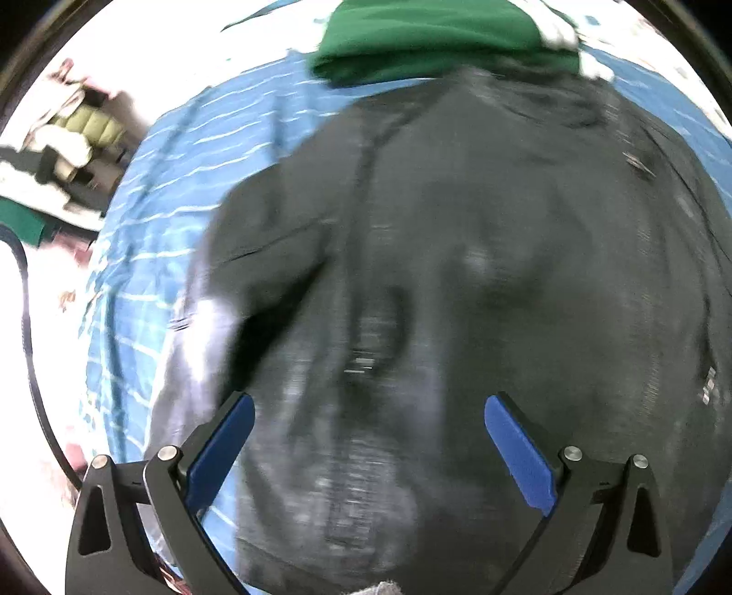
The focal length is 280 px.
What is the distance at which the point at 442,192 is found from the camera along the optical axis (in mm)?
216

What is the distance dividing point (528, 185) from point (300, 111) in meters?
0.316

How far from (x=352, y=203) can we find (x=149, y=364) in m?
0.308

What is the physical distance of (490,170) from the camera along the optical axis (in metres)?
0.214

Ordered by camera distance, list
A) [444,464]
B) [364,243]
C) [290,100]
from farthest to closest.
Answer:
1. [290,100]
2. [364,243]
3. [444,464]

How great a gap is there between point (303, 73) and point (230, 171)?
240 millimetres

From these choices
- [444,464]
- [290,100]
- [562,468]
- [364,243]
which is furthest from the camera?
[290,100]

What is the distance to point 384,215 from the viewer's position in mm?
217

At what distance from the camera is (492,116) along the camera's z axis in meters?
0.227

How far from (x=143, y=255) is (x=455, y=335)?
1.416 feet

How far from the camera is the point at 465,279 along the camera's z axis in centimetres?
19.4

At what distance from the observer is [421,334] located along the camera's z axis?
18.6cm

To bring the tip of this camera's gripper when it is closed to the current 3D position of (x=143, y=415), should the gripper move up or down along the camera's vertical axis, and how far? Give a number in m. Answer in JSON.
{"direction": "down", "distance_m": 0.104}

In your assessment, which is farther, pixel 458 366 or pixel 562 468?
pixel 458 366

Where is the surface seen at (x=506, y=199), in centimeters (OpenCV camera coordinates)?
(11.4, -9.2, 20.5)

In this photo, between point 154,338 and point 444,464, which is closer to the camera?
point 444,464

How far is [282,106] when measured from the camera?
13.16 inches

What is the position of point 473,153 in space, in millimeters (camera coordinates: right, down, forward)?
(95, -143, 221)

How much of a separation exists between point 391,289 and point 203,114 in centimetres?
56.4

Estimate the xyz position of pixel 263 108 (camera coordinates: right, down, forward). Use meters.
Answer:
(-0.169, -0.315, 0.340)

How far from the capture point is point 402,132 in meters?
0.239

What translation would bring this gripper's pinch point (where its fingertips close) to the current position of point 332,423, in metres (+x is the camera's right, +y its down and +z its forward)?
(-0.025, 0.042, 0.049)

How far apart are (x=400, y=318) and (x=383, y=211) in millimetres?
90

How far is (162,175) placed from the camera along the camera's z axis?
367 mm

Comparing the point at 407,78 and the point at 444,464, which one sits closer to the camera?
the point at 444,464

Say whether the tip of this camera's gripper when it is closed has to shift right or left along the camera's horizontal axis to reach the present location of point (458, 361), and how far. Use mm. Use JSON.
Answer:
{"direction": "right", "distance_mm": 58}

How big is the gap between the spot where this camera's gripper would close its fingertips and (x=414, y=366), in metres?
0.058
